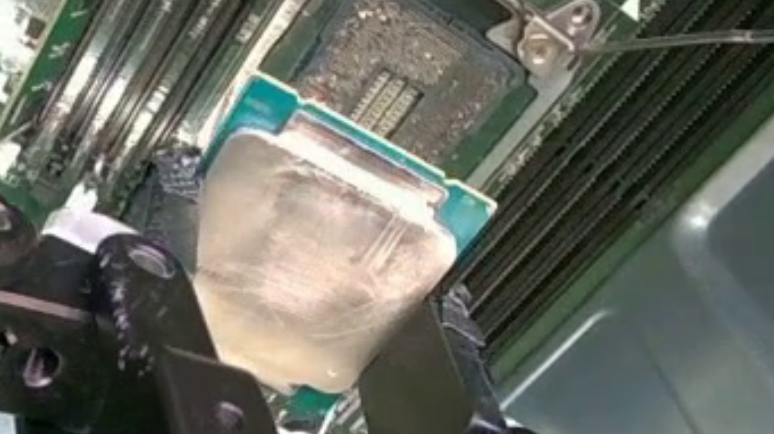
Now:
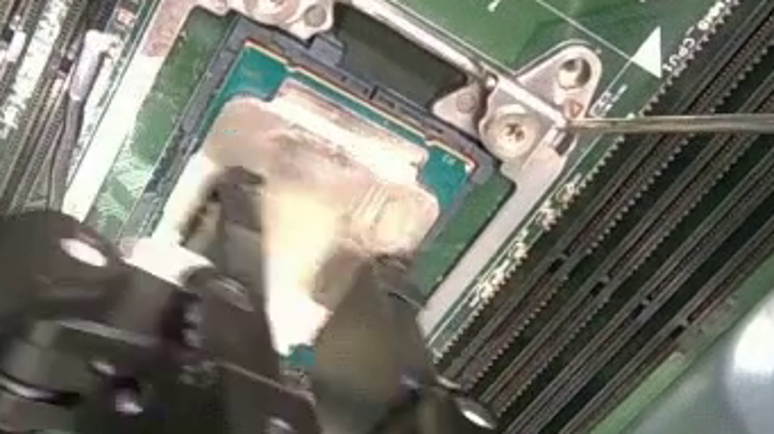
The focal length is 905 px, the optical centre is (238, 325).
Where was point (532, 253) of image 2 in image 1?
[545, 143]
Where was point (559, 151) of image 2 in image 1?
[569, 68]
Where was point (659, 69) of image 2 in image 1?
[637, 16]
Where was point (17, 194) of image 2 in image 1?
[197, 83]
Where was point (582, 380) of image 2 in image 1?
[573, 241]
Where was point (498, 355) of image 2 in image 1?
[516, 219]
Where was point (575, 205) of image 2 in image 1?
[576, 109]
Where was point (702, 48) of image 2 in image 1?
[666, 4]
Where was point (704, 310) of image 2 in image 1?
[660, 188]
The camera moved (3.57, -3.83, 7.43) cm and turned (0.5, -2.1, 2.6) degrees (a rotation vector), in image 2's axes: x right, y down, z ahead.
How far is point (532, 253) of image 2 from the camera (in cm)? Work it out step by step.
Match in image 1: (545, 143)
Lens distortion: small
With the camera's turn undone = (545, 143) rotated by (-0.5, 2.1, -2.6) degrees = (573, 134)
Disparity in y = 134 − 253 = -119 px
Pixels from centre = 134 − 325 = -191 px
Depth = (focal length × move down − pixels from centre × move ahead) ÷ disparity = (905 × (-3.83) − (-191) × 7.43) ÷ (-119) = (-3466.15 − (-1419.13)) ÷ (-119) = -2047.02 ÷ (-119) = 17.2 cm
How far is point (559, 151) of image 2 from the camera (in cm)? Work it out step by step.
Match in image 1: (569, 68)
Lens distortion: small
With the camera's turn undone = (569, 68) rotated by (-0.5, 2.1, -2.6) degrees = (594, 57)
Disparity in y = 57 − 151 = -94 px
Pixels from centre = 57 − 325 = -268 px
Depth = (focal length × move down − pixels from centre × move ahead) ÷ disparity = (905 × (-3.83) − (-268) × 7.43) ÷ (-94) = (-3466.15 − (-1991.24)) ÷ (-94) = -1474.91 ÷ (-94) = 15.7 cm
